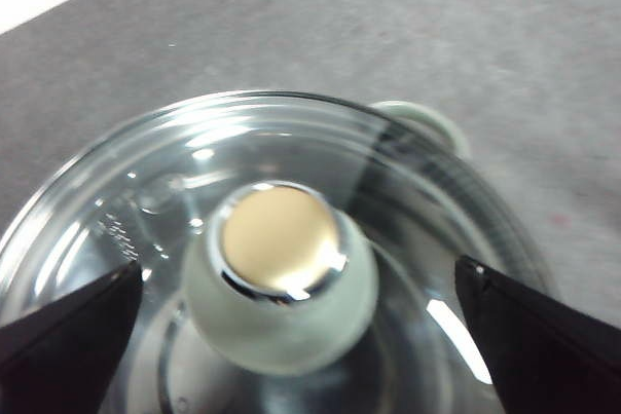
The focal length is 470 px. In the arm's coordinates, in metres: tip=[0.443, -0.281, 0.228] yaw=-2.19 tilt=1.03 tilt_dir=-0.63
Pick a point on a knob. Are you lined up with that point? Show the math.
Knob: pixel (282, 276)
Spot straight below the gripper: (298, 309)
Error right in the picture: about -0.006 m
Error up in the picture: about 0.010 m
Picture right, in the arm's axes = (cos(yaw), sin(yaw)) = (cos(-2.19), sin(-2.19)) = (-0.580, -0.814)
Picture up, in the arm's axes = (-sin(yaw), cos(yaw)) = (0.814, -0.580)
Move = error right * picture right + error up * picture up = -0.006 * (-0.580, -0.814) + 0.010 * (0.814, -0.580) = (0.012, -0.001) m
Target = tip + move = (0.443, -0.281) + (0.012, -0.001) = (0.455, -0.282) m
Length of the move = sqrt(0.012^2 + (-0.001)^2) = 0.012 m
Lined up (within 0.02 m)? 0.012 < 0.02, so yes
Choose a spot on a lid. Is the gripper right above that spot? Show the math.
Lid: pixel (149, 189)
Spot straight below the gripper: (298, 309)
Error right in the picture: about -0.078 m
Error up in the picture: about 0.087 m
Picture right, in the arm's axes = (cos(yaw), sin(yaw)) = (cos(-2.19), sin(-2.19)) = (-0.580, -0.814)
Picture up, in the arm's axes = (-sin(yaw), cos(yaw)) = (0.814, -0.580)
Move = error right * picture right + error up * picture up = -0.078 * (-0.580, -0.814) + 0.087 * (0.814, -0.580) = (0.116, 0.013) m
Target = tip + move = (0.443, -0.281) + (0.116, 0.013) = (0.559, -0.268) m
Length of the move = sqrt(0.116^2 + 0.013^2) = 0.117 m
Lined up (within 0.02 m)? 0.117 >= 0.02, so no
